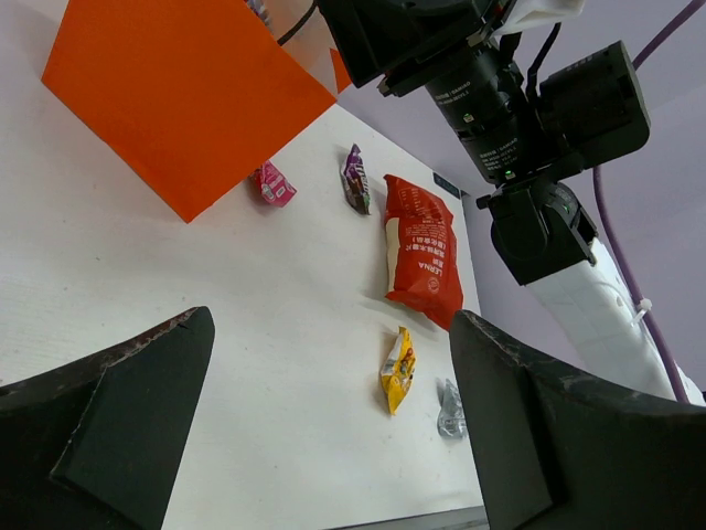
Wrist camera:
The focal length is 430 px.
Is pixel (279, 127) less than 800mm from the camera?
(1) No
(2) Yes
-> (2)
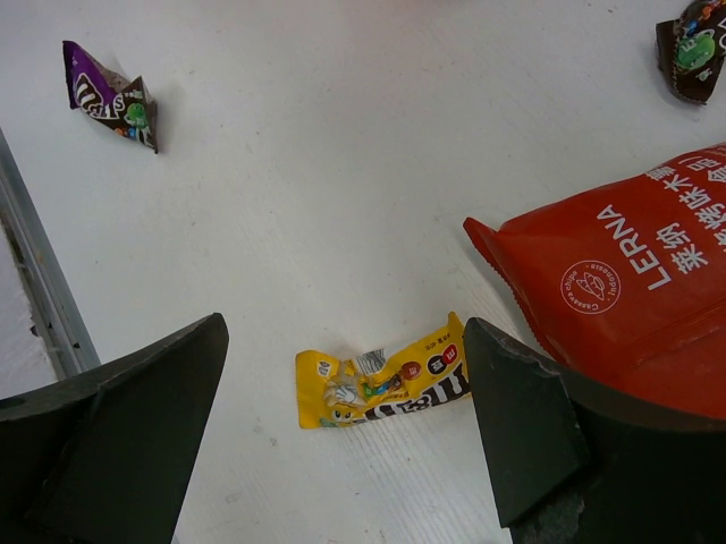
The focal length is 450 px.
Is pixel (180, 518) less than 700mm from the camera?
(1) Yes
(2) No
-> (1)
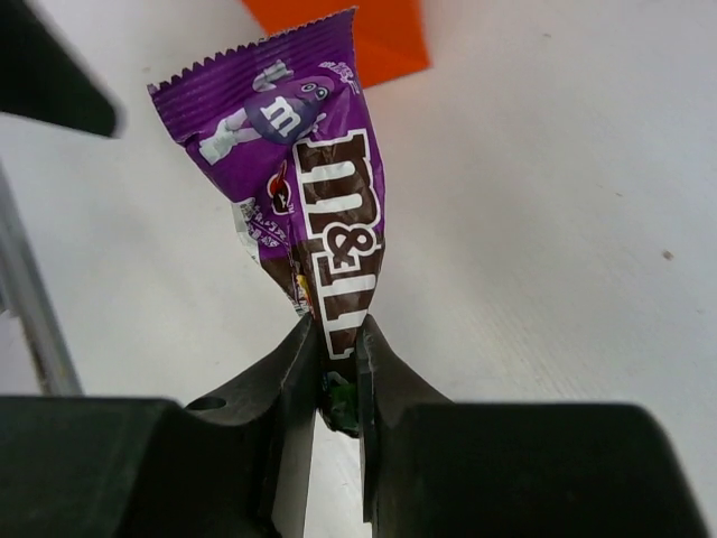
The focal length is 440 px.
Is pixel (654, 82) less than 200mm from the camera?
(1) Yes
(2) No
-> (2)
